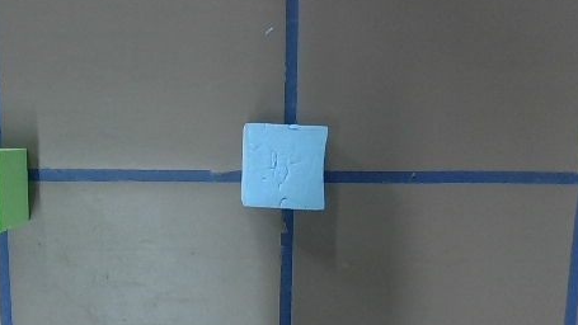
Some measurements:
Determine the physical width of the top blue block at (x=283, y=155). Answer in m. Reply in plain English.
About 0.057 meters across.
